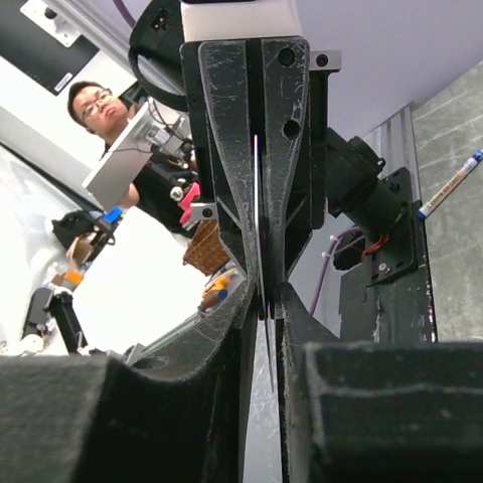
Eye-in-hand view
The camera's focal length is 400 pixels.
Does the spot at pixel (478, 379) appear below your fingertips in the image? Yes.
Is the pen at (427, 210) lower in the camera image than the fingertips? No.
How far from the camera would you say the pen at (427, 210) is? Approximately 18.8 inches.
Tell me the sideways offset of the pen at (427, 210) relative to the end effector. Something like 7.0 inches right.
